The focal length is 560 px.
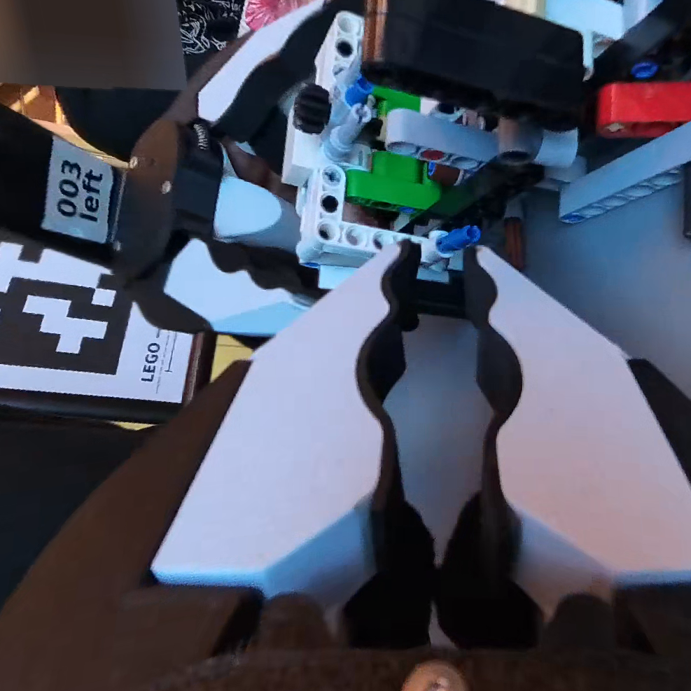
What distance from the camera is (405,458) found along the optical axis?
0.256m

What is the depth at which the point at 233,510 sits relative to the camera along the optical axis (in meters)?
0.076

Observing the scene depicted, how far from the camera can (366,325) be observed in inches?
4.08

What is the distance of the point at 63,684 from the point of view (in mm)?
63

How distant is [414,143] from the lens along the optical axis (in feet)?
0.404

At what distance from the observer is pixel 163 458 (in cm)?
8.5
